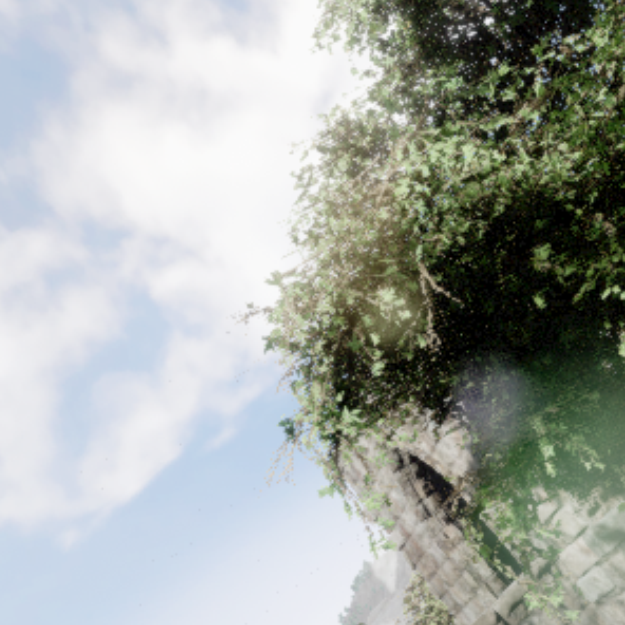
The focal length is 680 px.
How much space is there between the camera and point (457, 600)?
40.8ft

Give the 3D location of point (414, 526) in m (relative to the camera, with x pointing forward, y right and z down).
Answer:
(12.62, 2.06, 4.16)

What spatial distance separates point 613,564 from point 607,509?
693 millimetres

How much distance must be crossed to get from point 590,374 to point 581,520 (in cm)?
286

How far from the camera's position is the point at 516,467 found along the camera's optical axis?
596cm

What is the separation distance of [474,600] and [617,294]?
30.6 feet

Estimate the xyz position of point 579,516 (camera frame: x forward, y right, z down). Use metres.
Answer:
(8.11, 3.50, 2.66)

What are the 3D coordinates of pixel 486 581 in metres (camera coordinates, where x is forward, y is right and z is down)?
(11.26, 3.13, 4.77)

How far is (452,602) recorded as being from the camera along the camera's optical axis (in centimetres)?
1265

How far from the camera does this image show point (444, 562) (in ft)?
40.0

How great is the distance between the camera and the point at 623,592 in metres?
7.97

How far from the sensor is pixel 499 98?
6734 millimetres

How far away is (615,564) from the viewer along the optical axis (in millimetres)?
7897

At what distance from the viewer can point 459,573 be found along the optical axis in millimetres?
11846

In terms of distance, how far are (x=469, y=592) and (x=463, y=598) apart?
1.42ft

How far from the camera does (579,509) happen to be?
7.36 m
